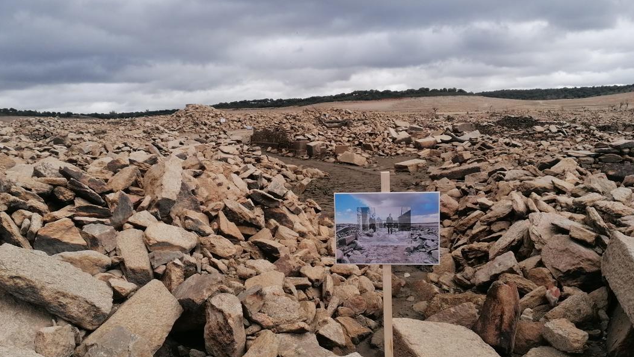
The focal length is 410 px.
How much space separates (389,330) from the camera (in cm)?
354

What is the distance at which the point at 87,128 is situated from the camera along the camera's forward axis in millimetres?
20036

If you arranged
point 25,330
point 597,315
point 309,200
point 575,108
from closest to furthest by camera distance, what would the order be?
point 25,330, point 597,315, point 309,200, point 575,108

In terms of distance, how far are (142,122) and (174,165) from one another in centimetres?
2016

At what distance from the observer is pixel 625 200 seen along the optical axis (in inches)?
258

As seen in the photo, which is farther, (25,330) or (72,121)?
(72,121)

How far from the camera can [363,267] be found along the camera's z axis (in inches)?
250

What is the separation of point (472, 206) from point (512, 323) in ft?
14.2

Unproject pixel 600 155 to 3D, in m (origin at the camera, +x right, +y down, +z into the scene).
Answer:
(7.89, -0.65, 11.15)

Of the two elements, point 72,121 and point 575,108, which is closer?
point 72,121

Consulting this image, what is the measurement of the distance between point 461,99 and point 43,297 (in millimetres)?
58856

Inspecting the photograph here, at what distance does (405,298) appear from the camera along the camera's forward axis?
5578 mm

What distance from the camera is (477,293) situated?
518 centimetres

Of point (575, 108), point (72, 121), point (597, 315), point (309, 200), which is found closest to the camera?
point (597, 315)

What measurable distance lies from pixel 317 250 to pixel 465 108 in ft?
144

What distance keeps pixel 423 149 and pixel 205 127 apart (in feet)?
42.2

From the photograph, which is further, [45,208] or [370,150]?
[370,150]

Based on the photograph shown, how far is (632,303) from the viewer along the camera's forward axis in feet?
10.8

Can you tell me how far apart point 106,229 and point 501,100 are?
2241 inches

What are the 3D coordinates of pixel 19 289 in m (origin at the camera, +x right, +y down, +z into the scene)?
(-2.30, 0.86, 3.23)

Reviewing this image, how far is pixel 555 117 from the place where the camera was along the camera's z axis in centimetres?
2644

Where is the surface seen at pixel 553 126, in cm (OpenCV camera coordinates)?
(1080, -239, 1837)

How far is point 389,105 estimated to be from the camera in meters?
52.9
